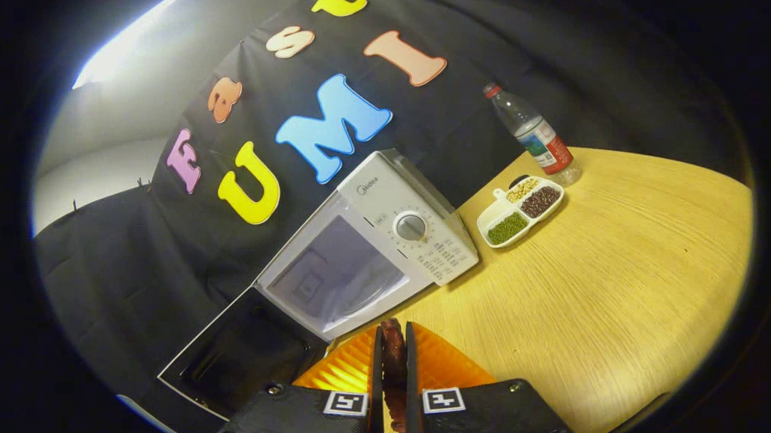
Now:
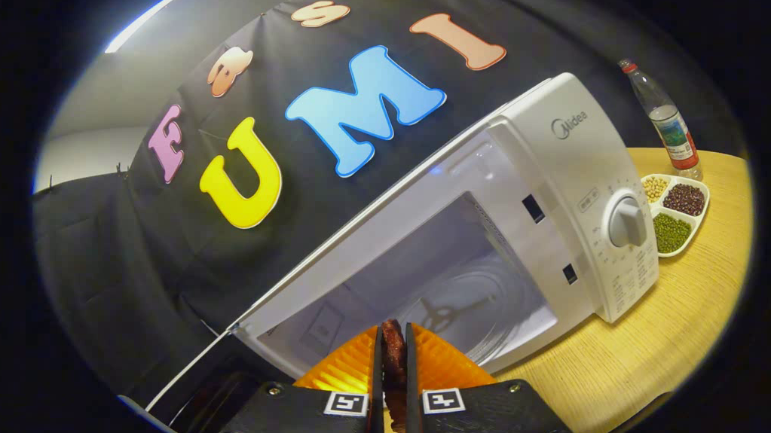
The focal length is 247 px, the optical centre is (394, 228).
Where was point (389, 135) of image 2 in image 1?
[351, 150]
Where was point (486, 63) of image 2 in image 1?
[427, 78]
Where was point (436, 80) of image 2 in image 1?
[385, 100]
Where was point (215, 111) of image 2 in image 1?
[220, 134]
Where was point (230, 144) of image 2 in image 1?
[238, 162]
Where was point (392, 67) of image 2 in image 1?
[350, 94]
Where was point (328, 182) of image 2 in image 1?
[312, 188]
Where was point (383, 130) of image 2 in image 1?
[347, 147]
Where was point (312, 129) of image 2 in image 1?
[296, 149]
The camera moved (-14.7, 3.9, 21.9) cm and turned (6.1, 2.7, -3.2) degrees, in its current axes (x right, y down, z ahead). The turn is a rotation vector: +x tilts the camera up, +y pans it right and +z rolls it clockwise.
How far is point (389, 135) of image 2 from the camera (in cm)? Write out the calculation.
Same point in image 1: (351, 150)
Lens distortion: too large to triangulate
Estimated depth ≈ 53.5 cm
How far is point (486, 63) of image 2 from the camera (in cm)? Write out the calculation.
Same point in image 1: (427, 78)
Lens distortion: too large to triangulate
Estimated depth ≈ 47.2 cm
